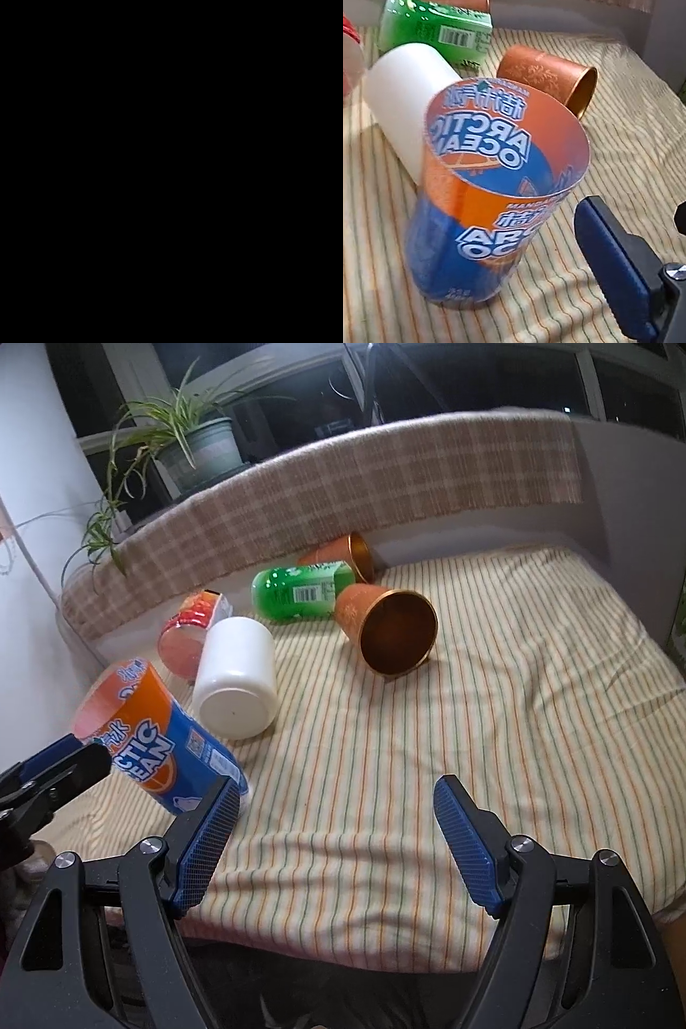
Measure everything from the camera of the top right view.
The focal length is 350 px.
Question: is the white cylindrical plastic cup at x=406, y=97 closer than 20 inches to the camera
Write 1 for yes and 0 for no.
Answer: 1

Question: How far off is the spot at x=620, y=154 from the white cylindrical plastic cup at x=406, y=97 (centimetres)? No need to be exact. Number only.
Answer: 23

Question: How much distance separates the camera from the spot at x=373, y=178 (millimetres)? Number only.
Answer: 243

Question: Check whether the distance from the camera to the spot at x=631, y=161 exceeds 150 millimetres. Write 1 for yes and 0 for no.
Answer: 1

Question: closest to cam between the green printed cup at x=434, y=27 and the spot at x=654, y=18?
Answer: green printed cup at x=434, y=27

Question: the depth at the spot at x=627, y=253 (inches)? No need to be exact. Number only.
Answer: 4

